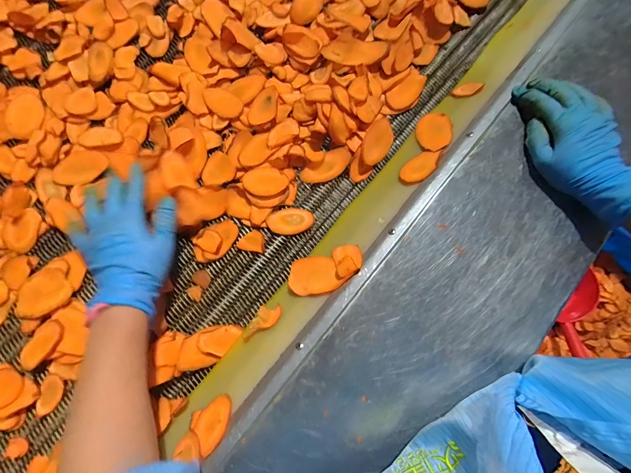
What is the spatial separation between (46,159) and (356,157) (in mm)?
404

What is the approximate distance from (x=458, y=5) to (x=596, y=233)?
0.393 metres

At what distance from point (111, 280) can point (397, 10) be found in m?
0.522

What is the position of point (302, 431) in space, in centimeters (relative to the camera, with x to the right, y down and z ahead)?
(-1.3, 19.3, 32.3)

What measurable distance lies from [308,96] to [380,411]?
386 mm

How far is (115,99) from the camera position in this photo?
1.467ft

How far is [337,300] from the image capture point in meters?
0.354

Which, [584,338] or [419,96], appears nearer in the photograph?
[419,96]

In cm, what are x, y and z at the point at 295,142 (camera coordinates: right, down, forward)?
(-2.7, -12.7, 43.9)

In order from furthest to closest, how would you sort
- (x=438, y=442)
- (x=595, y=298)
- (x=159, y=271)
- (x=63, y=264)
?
(x=595, y=298), (x=63, y=264), (x=159, y=271), (x=438, y=442)

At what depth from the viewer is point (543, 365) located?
27.8 centimetres

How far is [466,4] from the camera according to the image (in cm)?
51.0

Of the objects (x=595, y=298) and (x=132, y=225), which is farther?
(x=595, y=298)

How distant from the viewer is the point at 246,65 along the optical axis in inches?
18.29

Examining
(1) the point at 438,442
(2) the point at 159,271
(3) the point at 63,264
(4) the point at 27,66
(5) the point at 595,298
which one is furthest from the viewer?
(5) the point at 595,298

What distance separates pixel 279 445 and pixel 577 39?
2.095 feet

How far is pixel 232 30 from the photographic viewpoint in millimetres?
437

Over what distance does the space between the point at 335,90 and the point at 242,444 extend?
0.420 m

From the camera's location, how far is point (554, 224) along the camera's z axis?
0.383m

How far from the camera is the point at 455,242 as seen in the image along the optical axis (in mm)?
373

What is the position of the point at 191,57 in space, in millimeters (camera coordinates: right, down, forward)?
(-177, -256, 467)

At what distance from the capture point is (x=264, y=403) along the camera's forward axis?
0.327m

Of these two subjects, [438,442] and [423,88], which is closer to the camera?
[438,442]
